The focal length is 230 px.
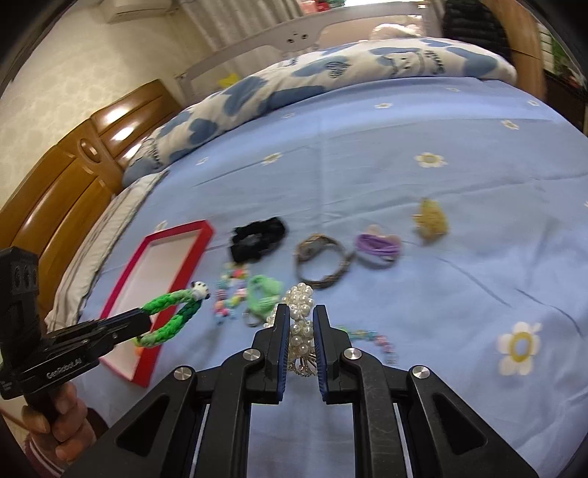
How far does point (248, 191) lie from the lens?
0.42 m

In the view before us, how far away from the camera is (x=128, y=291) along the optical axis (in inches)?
14.42

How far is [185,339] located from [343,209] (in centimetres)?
26.5

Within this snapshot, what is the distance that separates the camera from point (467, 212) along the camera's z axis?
21.5cm

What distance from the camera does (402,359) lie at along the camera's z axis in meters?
0.15

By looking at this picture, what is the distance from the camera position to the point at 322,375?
0.231 ft

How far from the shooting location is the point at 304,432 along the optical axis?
13.6 centimetres

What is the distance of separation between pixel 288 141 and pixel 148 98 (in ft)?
4.74

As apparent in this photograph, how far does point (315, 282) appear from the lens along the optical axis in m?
0.23

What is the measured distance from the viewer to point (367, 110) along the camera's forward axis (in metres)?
0.50

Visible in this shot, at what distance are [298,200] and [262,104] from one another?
2.136 feet

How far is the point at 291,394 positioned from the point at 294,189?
299 mm

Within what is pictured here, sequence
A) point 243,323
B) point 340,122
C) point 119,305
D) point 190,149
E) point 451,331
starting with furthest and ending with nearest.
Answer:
1. point 190,149
2. point 340,122
3. point 119,305
4. point 243,323
5. point 451,331

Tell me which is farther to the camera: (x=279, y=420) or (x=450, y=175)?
(x=450, y=175)

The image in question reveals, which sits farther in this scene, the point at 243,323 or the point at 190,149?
the point at 190,149

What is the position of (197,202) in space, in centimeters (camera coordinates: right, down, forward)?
(-23.9, -11.8, 48.6)

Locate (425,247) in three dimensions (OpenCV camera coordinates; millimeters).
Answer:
(133, -5, 212)
